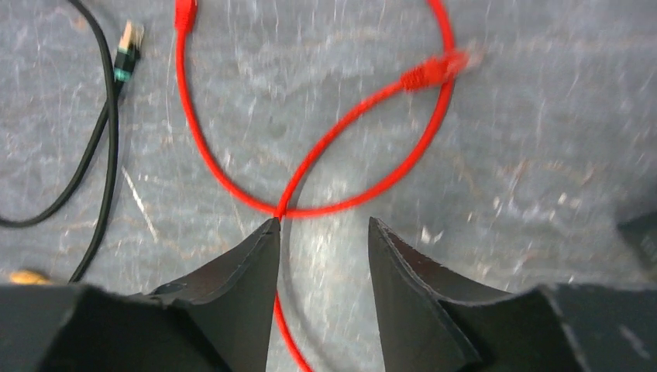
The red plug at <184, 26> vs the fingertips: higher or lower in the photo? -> Higher.
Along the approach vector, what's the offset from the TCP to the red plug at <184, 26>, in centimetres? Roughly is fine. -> 16 centimetres.
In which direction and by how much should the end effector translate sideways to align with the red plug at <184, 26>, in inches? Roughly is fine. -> Left: 4 inches.
